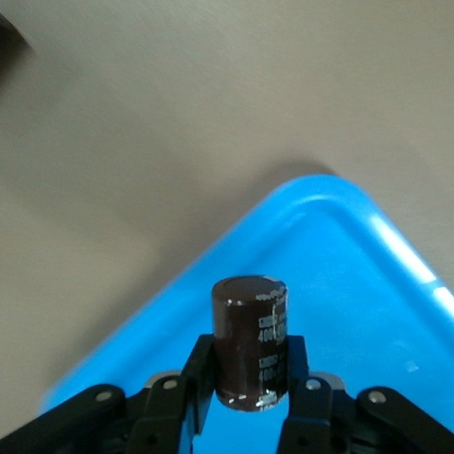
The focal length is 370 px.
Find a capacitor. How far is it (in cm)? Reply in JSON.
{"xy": [250, 303], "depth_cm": 13.3}
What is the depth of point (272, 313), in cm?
13.7
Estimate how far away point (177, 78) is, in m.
0.219
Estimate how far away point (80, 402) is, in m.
0.107
